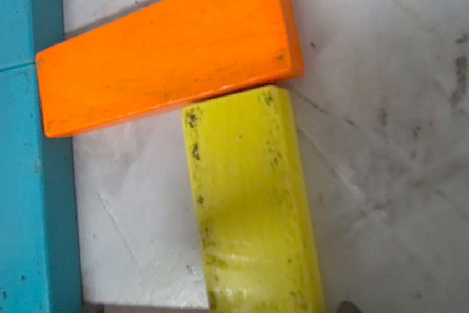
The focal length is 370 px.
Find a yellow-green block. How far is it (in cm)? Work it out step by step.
Position in the image: (248, 182)
Opposite edges: (206, 280), (317, 263)
Size in the image = sqrt((317 - 206)^2 + (280 - 263)^2) = 112 px
Physical size: about 2.9 cm
Depth = focal length * physical size / size in the image = 370 * 2.9 / 112 = 9.6 cm
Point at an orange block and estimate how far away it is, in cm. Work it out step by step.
Position in the image: (207, 44)
Opposite edges: (153, 4), (179, 105)
Size in the image = sqrt((179 - 153)^2 + (105 - 4)^2) = 104 px
Physical size: about 2.9 cm
Depth = focal length * physical size / size in the image = 370 * 2.9 / 104 = 10.3 cm
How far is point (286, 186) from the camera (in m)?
0.09
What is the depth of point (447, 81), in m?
0.09
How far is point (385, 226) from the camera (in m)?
0.09
